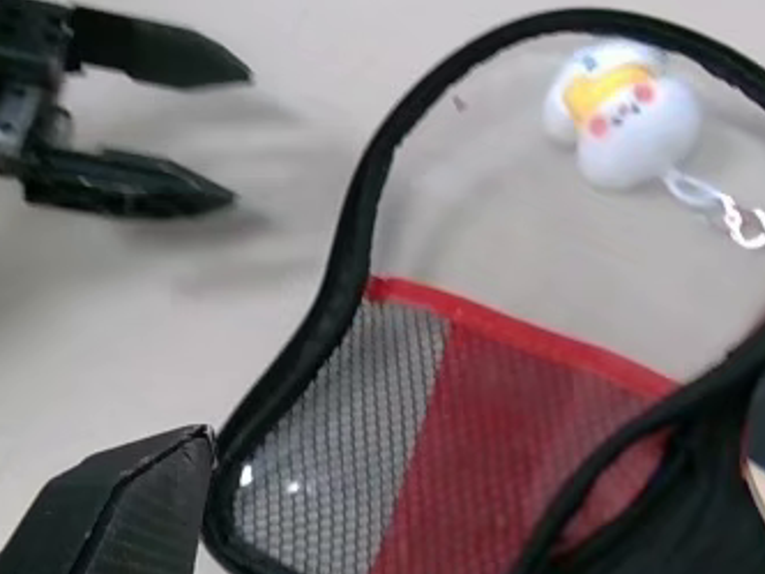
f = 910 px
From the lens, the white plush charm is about 0.363m away.
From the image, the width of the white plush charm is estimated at 0.063m.
